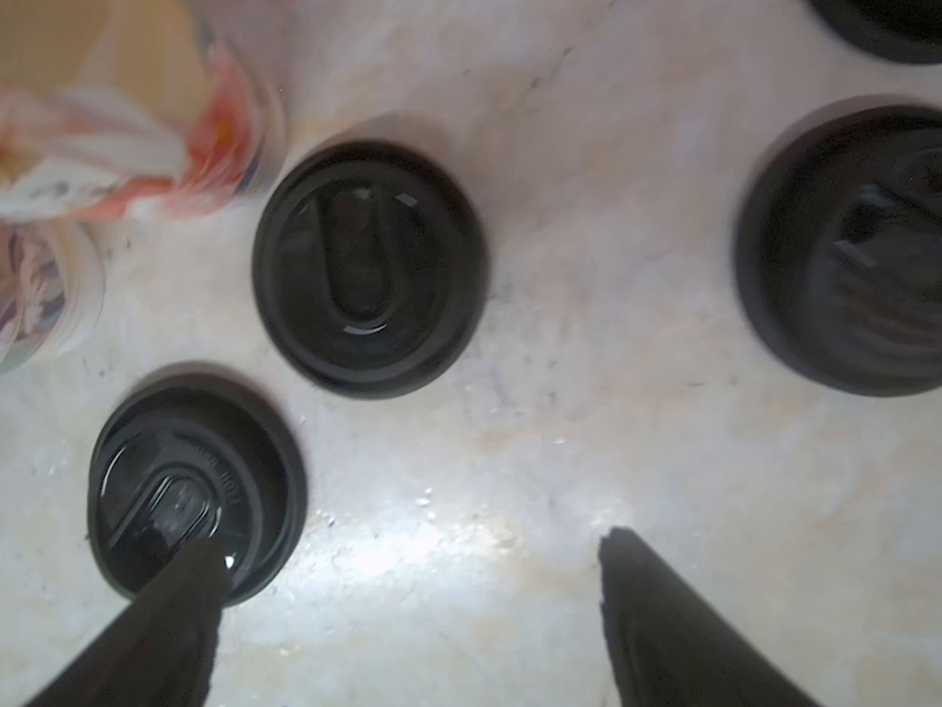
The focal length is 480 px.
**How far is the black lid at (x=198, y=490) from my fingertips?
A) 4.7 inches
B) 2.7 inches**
A

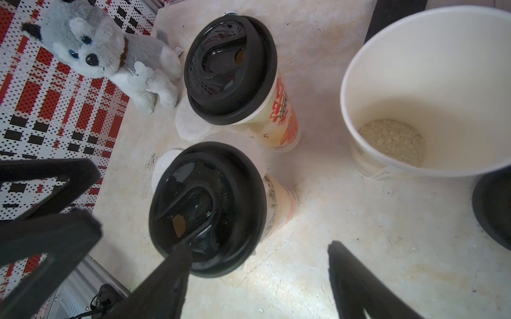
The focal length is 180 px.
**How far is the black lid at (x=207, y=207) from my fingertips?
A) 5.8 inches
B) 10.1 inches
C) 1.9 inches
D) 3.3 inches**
C

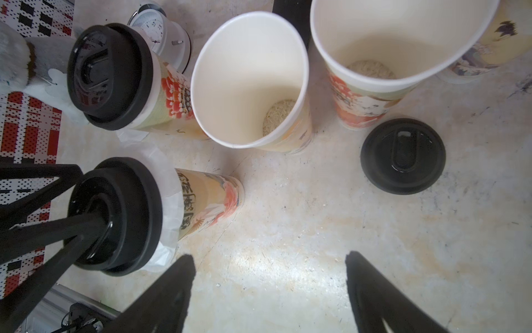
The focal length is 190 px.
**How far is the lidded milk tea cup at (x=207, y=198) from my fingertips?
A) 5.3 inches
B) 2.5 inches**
A

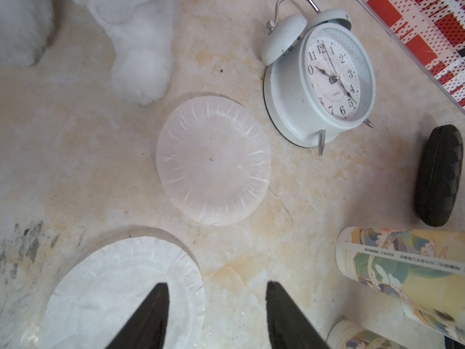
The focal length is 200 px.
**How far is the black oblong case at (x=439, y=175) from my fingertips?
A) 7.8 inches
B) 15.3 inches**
B

